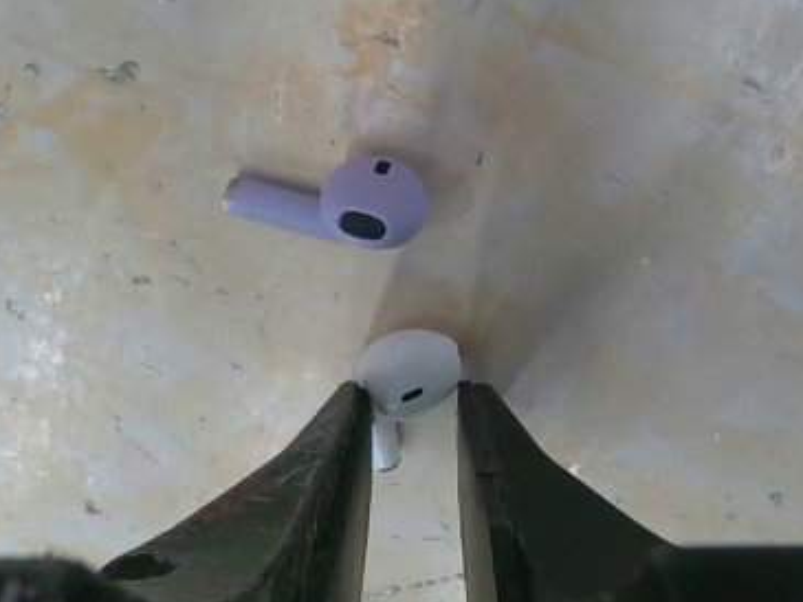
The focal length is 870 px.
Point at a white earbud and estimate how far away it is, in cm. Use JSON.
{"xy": [408, 368], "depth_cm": 14.5}
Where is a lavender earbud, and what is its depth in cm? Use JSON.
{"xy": [375, 203], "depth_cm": 11.9}
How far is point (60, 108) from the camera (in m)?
0.14
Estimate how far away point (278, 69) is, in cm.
12.6
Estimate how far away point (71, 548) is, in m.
0.20
